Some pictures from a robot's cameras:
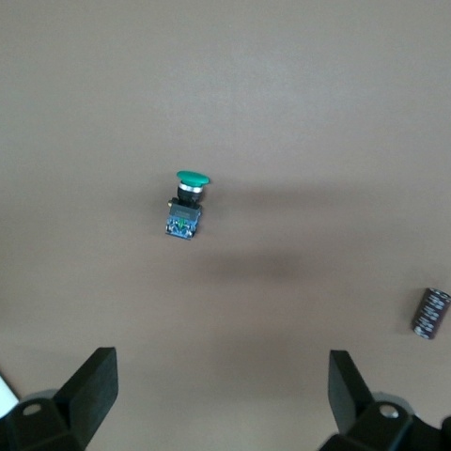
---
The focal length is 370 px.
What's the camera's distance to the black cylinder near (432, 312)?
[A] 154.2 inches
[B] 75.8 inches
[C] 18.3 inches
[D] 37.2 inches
C
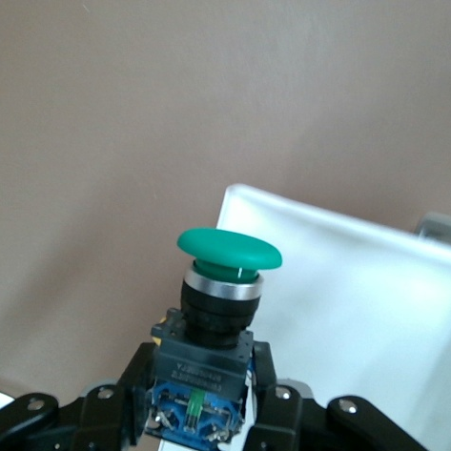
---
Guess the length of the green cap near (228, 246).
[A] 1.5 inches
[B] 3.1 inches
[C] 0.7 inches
A
